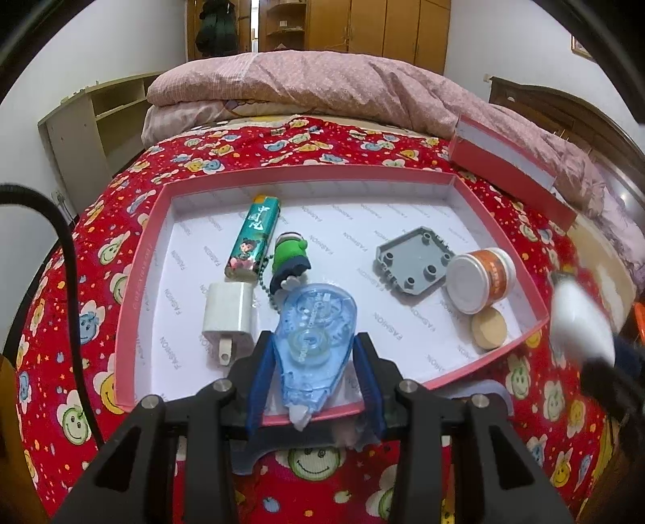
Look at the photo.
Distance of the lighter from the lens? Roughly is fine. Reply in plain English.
The lighter lies at roughly 0.16 m from the camera.
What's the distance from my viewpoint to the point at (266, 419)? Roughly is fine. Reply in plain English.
The camera sees the point at (266, 419) at a depth of 0.09 m.
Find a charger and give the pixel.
(229, 312)
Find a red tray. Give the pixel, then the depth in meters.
(132, 282), 0.12 m
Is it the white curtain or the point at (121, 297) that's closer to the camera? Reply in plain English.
This image doesn't seem to have a white curtain in it.
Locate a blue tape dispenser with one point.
(312, 334)
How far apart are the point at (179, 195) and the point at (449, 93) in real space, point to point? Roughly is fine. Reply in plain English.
The distance of the point at (179, 195) from the point at (449, 93) is about 0.80 m.
